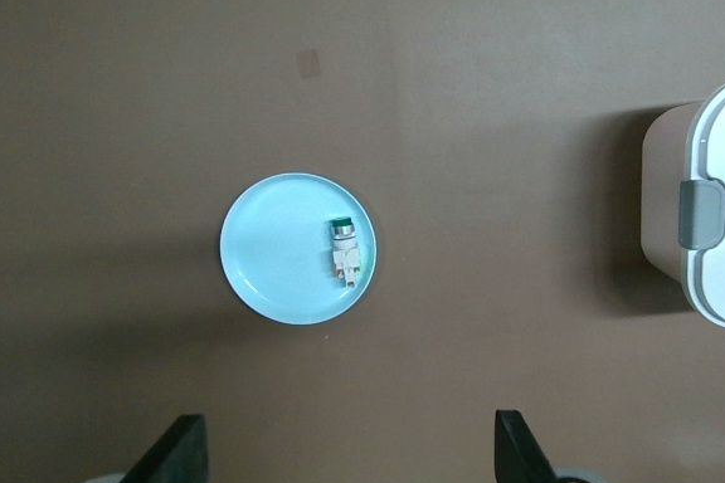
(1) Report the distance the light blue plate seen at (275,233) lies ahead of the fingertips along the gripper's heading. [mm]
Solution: 428 millimetres
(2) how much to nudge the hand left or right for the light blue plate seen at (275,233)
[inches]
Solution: 4.8 inches left
